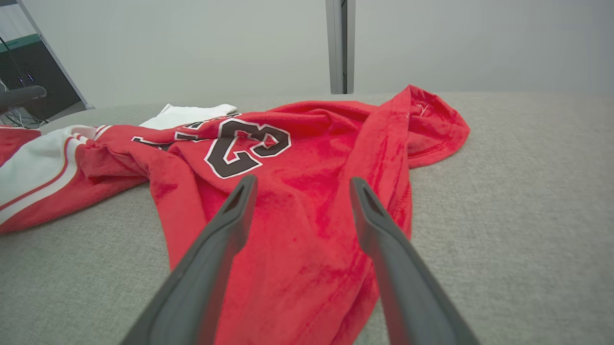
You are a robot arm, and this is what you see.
does the surface at (400, 147) sit further than 0.4 metres away from the lens
A. Yes B. No
-> B
What is the distance between the camera and the surface at (110, 71)?
A. 0.121 metres B. 0.774 metres C. 0.225 metres D. 0.418 metres
-> B
What is the depth value of the surface at (427, 253)?
A. 0.224 metres B. 0.140 metres
-> B
Please report the distance between the lens and the surface at (381, 257).
A. 0.258 metres B. 0.073 metres C. 0.137 metres D. 0.486 metres
-> B
